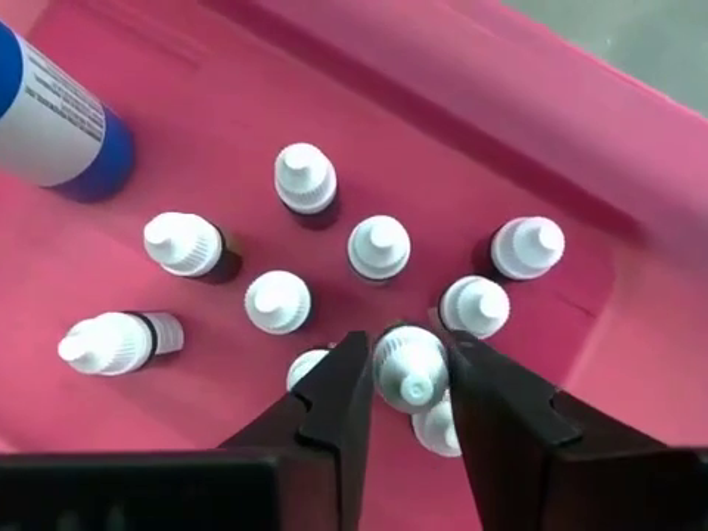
Q1. When the tiny bottle seen at column 109, row 345 is pulled away from the round white cap seen at column 279, row 294, which side of the tiny bottle seen at column 109, row 345 goes first, left or right?
A1. left

Q2. If the round white cap seen at column 279, row 294 started tipping sideways toward the tiny bottle seen at column 109, row 345, which side of the round white cap seen at column 279, row 294, right or left as the camera sees it, would need a brace?
A2. left

